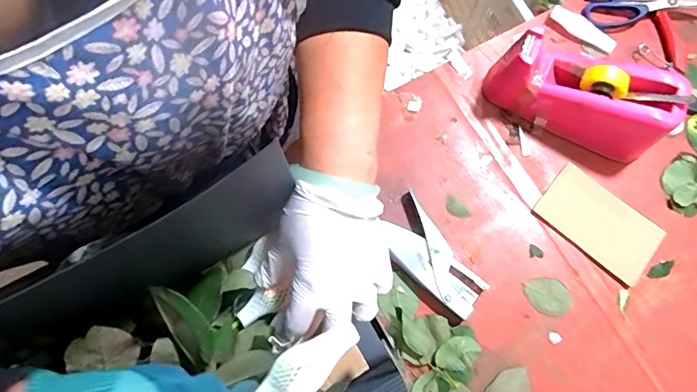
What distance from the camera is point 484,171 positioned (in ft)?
1.855

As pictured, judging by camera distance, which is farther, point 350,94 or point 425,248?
point 425,248

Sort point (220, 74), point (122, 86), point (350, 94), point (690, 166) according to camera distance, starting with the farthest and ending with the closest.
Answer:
1. point (690, 166)
2. point (350, 94)
3. point (220, 74)
4. point (122, 86)

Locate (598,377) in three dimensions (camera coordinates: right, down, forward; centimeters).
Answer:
(27.5, 19.8, 50.9)

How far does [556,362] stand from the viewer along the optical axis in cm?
51.3

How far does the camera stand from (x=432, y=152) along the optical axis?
0.576 m

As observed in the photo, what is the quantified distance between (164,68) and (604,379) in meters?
0.525

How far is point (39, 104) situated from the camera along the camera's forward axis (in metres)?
0.217

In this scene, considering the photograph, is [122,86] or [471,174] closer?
[122,86]

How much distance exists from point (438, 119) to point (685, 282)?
345 mm

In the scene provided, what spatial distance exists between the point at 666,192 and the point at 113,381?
0.586 meters

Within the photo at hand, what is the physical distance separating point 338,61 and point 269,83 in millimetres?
53

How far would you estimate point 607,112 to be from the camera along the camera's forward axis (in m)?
0.488

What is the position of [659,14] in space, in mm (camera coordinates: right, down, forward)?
(408, -237, 576)

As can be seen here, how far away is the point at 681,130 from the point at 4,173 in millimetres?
658

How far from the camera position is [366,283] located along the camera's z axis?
0.391m

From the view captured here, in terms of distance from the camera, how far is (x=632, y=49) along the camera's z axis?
592 millimetres

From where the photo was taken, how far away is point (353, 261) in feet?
1.264

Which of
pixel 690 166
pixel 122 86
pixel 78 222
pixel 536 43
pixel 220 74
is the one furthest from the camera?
pixel 690 166

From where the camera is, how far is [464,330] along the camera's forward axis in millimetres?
520

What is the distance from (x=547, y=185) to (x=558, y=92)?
113 mm

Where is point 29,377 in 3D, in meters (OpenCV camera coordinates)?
(-0.182, 0.104, 0.306)

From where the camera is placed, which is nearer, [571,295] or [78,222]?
[78,222]
